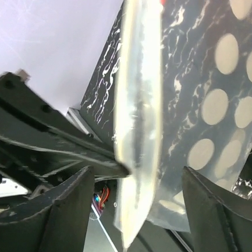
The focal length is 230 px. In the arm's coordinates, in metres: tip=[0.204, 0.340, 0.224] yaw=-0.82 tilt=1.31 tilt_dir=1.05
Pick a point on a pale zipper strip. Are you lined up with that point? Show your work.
Pale zipper strip: at (138, 105)
Going straight down, the gripper lands at: (156, 174)
Offset right in the image ≈ 0.018 m (measured in the arm's xy plane; from this camera angle, the point appears left of the landing spot)
Offset up in the image ≈ 0.037 m
Image right, in the arm's axes = (cos(yaw), sin(yaw)) = (cos(-0.82), sin(-0.82)) = (0.682, -0.731)
Image up, in the arm's axes = (-sin(yaw), cos(yaw)) = (0.731, 0.682)
Move = offset right × image right + offset up × image up = 0.018 × (0.682, -0.731) + 0.037 × (0.731, 0.682) = (0.039, 0.012) m
Target = tip + move = (0.204, 0.340) + (0.039, 0.012) = (0.243, 0.352) m
Distance to move = √(0.039² + 0.012²) = 0.041 m
Lined up (within 0.02 m)? 0.041 ≥ 0.02, so no
